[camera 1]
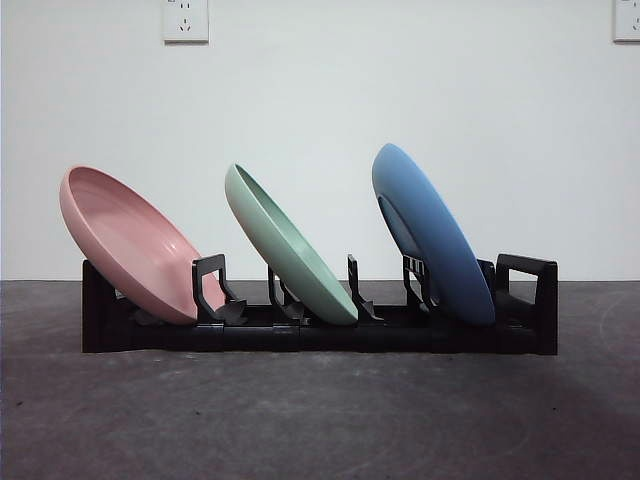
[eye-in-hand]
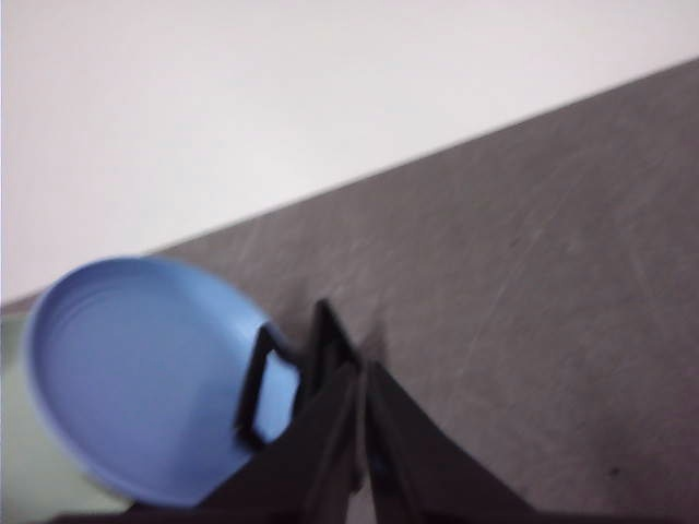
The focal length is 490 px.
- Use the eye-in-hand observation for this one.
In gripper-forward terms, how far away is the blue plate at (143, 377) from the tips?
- 189 mm.
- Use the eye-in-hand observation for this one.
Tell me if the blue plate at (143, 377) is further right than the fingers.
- Nope.
